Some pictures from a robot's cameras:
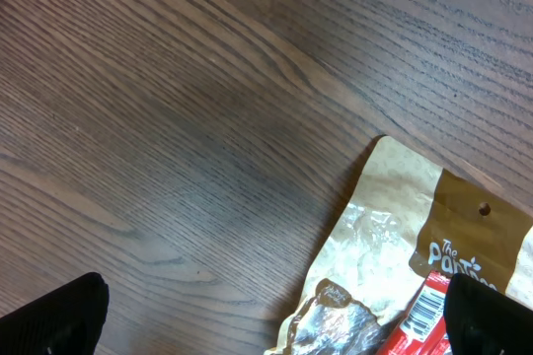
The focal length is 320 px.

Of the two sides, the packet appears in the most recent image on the right.
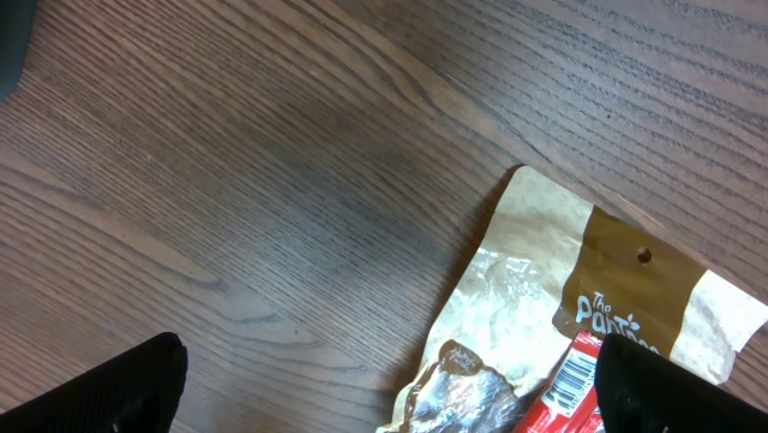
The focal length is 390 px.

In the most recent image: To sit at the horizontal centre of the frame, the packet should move left.
